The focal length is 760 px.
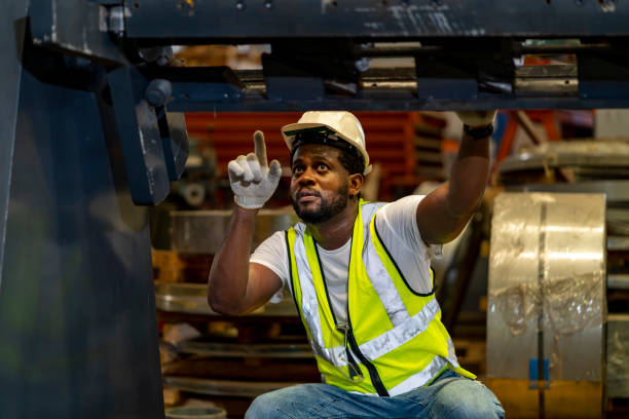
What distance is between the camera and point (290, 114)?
27.5ft

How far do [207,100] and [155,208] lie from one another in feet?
8.88

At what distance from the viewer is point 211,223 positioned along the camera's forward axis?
13.1ft

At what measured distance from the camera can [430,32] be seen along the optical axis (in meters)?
1.54

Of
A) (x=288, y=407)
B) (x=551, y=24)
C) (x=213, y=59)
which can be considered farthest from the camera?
(x=213, y=59)

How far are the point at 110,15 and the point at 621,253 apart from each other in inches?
117

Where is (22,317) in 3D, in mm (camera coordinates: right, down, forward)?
(-601, 223, 1563)

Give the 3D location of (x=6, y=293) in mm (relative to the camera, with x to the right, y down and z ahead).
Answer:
(-616, 168, 1522)

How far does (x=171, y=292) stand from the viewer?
3996mm

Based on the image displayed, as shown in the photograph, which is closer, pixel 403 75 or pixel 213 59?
pixel 403 75

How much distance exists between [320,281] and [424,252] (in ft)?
1.11

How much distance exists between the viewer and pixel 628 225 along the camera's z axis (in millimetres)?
3883

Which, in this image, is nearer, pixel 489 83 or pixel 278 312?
pixel 489 83

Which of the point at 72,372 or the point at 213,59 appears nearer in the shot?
the point at 72,372

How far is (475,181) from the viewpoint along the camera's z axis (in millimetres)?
2033

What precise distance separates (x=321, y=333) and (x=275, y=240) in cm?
37

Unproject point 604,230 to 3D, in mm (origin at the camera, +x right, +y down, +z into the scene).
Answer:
(1293, 94, 3389)

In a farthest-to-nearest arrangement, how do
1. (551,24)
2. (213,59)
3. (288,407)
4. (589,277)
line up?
1. (213,59)
2. (589,277)
3. (288,407)
4. (551,24)

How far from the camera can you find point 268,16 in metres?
1.55

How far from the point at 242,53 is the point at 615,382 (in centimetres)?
660

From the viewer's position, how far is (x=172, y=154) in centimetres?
189

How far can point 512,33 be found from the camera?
1521 millimetres

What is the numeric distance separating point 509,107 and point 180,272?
2.91 metres
